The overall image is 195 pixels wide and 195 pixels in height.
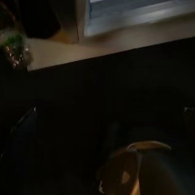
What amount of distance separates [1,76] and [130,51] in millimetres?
354

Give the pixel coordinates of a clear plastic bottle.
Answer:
[7, 34]

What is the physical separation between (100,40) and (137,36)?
0.10 metres

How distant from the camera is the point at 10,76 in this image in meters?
0.67

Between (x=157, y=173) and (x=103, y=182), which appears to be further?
(x=103, y=182)

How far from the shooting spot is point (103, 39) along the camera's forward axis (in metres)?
0.67

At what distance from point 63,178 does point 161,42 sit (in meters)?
0.46

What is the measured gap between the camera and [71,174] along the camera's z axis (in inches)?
27.79

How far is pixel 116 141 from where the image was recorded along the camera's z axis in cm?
68.7

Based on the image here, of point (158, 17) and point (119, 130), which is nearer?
point (158, 17)

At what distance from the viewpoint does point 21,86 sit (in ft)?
2.21

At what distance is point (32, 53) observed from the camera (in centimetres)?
66.1

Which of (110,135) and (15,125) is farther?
(110,135)

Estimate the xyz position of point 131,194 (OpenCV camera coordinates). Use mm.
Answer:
(42, 118, 310)

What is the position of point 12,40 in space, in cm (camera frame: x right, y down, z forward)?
(-20.4, -13.6, 59.6)

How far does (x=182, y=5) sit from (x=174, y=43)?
0.14 metres

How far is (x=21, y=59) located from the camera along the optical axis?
61.9cm

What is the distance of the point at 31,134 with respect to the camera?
0.10 m
